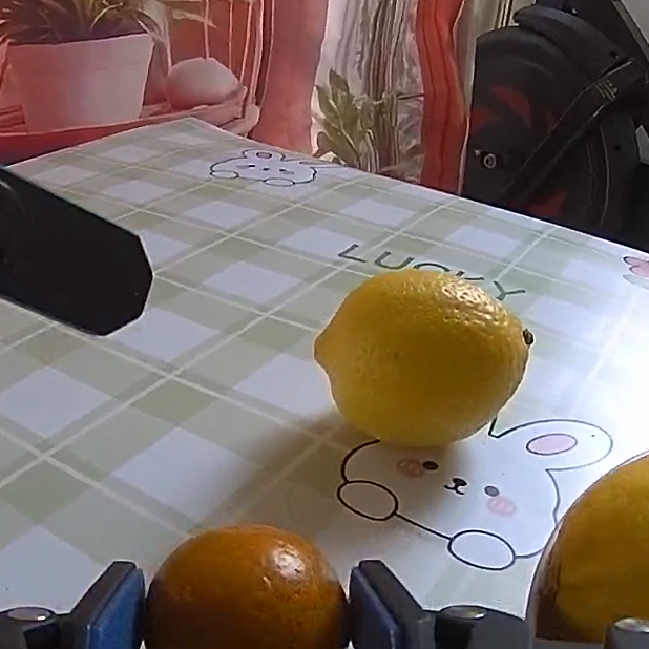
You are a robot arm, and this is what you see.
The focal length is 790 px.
### To touch the lemon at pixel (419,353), would the camera have to travel farther than the orange-yellow fruit at pixel (245,623) is from it?
1: no
2: yes
2

### Does the lemon miss out on being the more distant of it and the orange-yellow fruit at pixel (245,623) from the lens?
1: no
2: yes
1

### On a mirror-reversed display of this view, which side of the orange-yellow fruit at pixel (245,623) would the lemon show up on, right or left?
1: left
2: right
1

### Picture this frame reflected across its vertical center line. On which side of the orange-yellow fruit at pixel (245,623), right or left, does the lemon land?
1: right
2: left
2

